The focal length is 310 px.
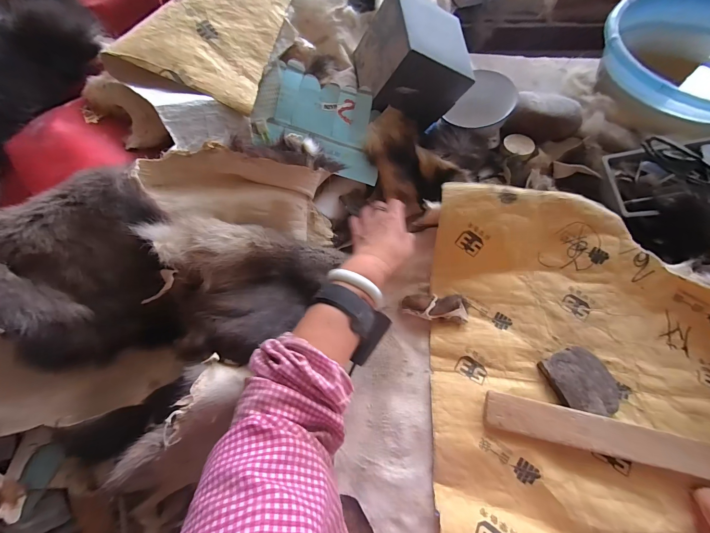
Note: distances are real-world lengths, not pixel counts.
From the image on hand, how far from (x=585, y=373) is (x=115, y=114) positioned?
0.719 metres

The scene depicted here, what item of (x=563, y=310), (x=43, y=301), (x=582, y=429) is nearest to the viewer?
(x=43, y=301)

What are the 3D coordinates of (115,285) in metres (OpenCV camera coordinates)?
(-0.259, 0.021, 0.332)

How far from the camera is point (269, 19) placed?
0.469 metres

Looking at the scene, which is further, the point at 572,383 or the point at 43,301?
the point at 572,383

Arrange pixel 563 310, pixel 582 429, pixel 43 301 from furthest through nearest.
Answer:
pixel 563 310, pixel 582 429, pixel 43 301

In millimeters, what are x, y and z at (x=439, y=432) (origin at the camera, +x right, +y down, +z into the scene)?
(106, 209, 388)

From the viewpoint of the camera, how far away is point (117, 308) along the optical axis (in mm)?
337

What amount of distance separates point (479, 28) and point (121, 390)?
1.120 m

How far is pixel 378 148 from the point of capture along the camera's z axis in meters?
0.482

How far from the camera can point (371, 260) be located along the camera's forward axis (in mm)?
360

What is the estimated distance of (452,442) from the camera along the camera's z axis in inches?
15.02

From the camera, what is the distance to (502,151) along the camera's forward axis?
578 mm

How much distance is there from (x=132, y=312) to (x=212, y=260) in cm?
11.6

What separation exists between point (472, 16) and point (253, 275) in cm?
93.8

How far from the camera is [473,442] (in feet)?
1.252

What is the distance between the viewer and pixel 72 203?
0.304 m

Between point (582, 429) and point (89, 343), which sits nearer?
point (89, 343)

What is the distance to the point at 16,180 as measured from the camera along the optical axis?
0.353 metres

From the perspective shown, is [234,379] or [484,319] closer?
[234,379]

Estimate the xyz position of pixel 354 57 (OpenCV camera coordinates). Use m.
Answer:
(0.000, -0.370, 0.547)

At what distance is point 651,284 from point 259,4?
720 millimetres

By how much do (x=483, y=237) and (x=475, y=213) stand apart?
4.0 centimetres
